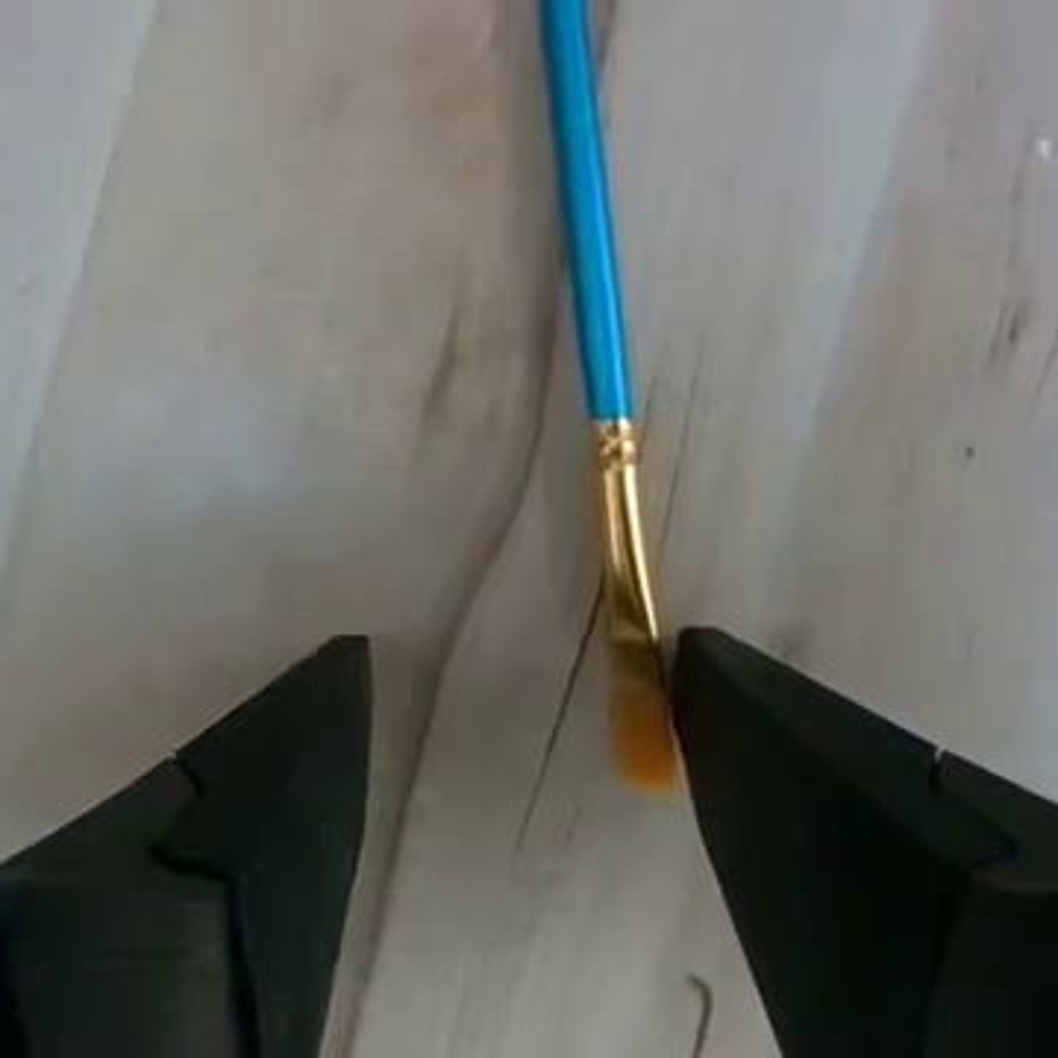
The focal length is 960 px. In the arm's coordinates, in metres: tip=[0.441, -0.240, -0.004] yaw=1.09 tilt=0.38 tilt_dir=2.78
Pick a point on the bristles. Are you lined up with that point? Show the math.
Bristles: at (639, 721)
Where the gripper would land: (548, 684)
Error right in the image ≈ 0.010 m
Error up in the image ≈ -0.004 m
Image right, in the arm's axes = (cos(yaw), sin(yaw)) = (cos(1.09), sin(1.09)) = (0.462, 0.887)
Image up, in the arm's axes = (-sin(yaw), cos(yaw)) = (-0.887, 0.462)
Move = error right * image right + error up * image up = 0.010 * (0.462, 0.887) + (-0.004) * (-0.887, 0.462) = (0.008, 0.007) m
Target = tip + move = (0.441, -0.240) + (0.008, 0.007) = (0.449, -0.233) m
Length of the move = sqrt(0.008^2 + 0.007^2) = 0.011 m
Lined up (within 0.02 m)? 0.011 < 0.02, so yes
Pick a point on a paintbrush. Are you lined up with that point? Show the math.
Paintbrush: at (583, 239)
Where the gripper would land: (548, 684)
Error right in the image ≈ 0.004 m
Error up in the image ≈ 0.049 m
Image right, in the arm's axes = (cos(yaw), sin(yaw)) = (cos(1.09), sin(1.09)) = (0.462, 0.887)
Image up, in the arm's axes = (-sin(yaw), cos(yaw)) = (-0.887, 0.462)
Move = error right * image right + error up * image up = 0.004 * (0.462, 0.887) + 0.049 * (-0.887, 0.462) = (-0.042, 0.026) m
Target = tip + move = (0.441, -0.240) + (-0.042, 0.026) = (0.399, -0.214) m
Length of the move = sqrt((-0.042)^2 + 0.026^2) = 0.049 m
Lined up (within 0.02 m)? 0.049 >= 0.02, so no
